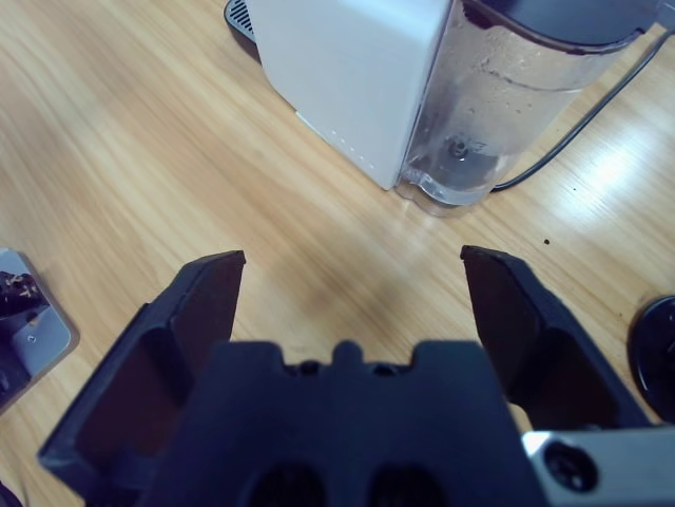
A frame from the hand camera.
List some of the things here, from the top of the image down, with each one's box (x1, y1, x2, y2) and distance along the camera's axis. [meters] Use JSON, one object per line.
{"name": "white coffee machine", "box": [246, 0, 661, 206], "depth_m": 0.181}
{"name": "black round object", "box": [628, 296, 675, 424], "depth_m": 0.245}

